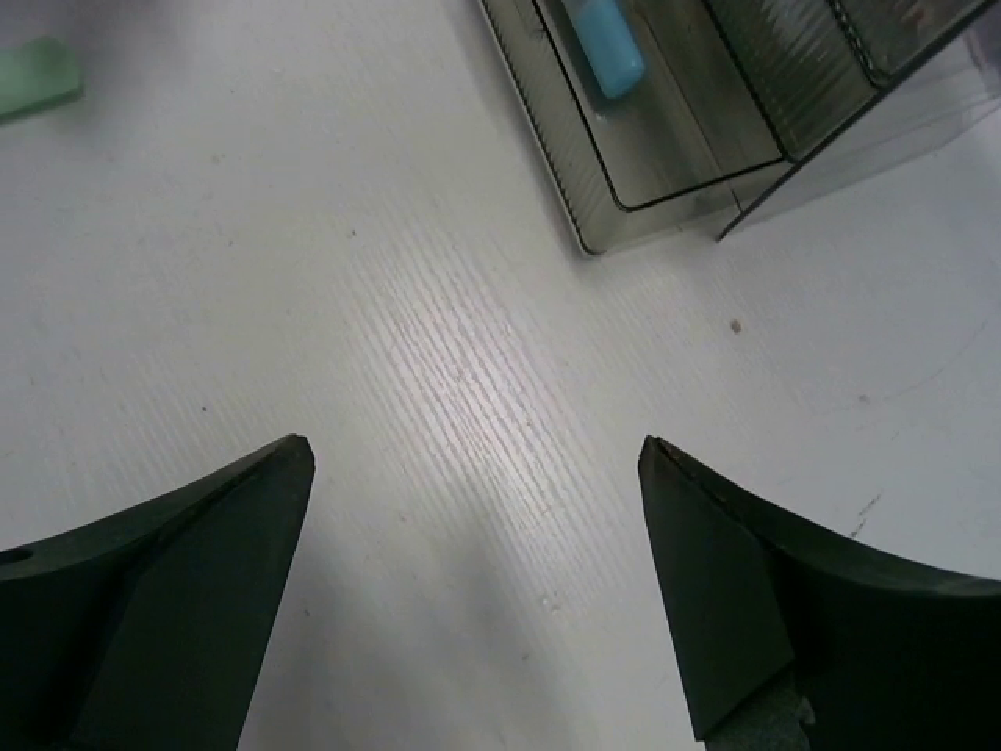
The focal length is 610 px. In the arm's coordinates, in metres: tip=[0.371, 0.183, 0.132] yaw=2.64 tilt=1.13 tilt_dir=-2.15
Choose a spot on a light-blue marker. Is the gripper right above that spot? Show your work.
Light-blue marker: pixel (602, 30)
Where the gripper would land: (445, 488)
Gap right in the image ≈ 0.067 m
Gap up in the image ≈ 0.212 m
Image right, in the arm's axes = (cos(yaw), sin(yaw)) = (cos(2.64), sin(2.64)) = (-0.877, 0.481)
Image up, in the arm's axes = (-sin(yaw), cos(yaw)) = (-0.481, -0.877)
Move = gap right · image right + gap up · image up = 0.067 · (-0.877, 0.481) + 0.212 · (-0.481, -0.877) = (-0.161, -0.154) m
Goal = tip + move = (0.371, 0.183) + (-0.161, -0.154) = (0.210, 0.029) m
Distance to move = √((-0.161)² + (-0.154)²) = 0.223 m
Lined up (within 0.02 m)? 0.223 ≥ 0.02, so no
